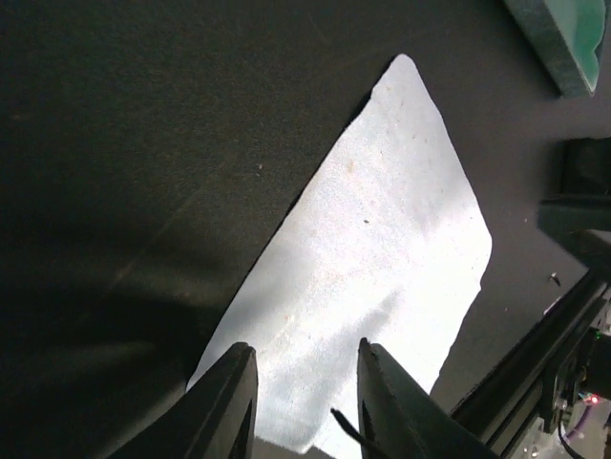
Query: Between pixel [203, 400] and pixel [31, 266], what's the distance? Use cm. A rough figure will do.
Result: 4 centimeters
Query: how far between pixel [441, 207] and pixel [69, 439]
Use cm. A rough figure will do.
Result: 16 centimeters
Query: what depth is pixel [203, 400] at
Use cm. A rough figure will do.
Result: 6 centimeters
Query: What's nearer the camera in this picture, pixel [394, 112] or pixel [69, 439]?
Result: pixel [69, 439]
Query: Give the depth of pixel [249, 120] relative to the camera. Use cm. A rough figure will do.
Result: 10 centimeters
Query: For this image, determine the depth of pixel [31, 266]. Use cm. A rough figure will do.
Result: 7 centimeters
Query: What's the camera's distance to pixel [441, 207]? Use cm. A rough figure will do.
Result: 17 centimeters
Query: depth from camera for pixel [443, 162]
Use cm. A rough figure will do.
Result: 17 centimeters
